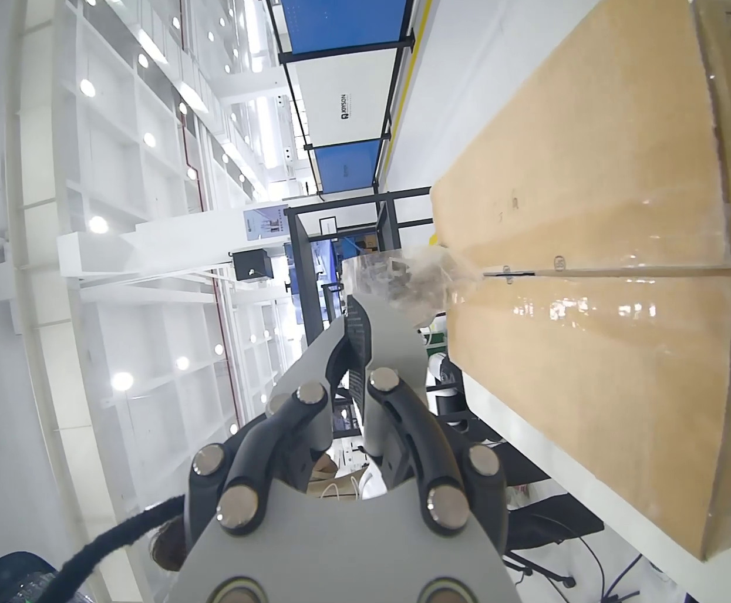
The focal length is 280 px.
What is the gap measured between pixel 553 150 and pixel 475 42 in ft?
5.981

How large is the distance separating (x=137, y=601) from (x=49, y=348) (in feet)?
7.790

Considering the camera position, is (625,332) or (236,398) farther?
(236,398)

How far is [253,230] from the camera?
3864mm

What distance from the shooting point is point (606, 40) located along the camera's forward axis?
0.351 feet

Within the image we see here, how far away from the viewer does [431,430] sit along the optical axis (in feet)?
0.226

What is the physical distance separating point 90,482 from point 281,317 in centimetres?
358.5

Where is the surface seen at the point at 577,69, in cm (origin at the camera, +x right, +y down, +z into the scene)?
(10.1, -11.0, 12.5)

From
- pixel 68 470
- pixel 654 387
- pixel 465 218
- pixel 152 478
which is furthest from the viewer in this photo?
pixel 152 478

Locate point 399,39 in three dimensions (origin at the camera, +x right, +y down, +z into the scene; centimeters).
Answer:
(28.3, -219.7, 224.9)

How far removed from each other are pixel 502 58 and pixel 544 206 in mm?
1546

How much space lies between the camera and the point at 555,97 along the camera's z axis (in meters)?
0.143

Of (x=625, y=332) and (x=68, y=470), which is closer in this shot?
(x=625, y=332)

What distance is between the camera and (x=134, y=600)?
2.130m

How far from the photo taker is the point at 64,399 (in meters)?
2.237

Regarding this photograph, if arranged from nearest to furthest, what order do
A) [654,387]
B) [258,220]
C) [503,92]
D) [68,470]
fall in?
[654,387], [503,92], [68,470], [258,220]

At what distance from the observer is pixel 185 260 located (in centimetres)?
360.4

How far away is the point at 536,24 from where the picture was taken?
97.7 centimetres

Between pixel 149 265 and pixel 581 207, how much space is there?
4481 mm

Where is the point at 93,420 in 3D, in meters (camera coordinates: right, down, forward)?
(-2.385, 1.047, 2.273)

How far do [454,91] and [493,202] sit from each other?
6.465 feet

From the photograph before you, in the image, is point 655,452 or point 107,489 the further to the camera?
point 107,489

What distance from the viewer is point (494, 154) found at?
211mm
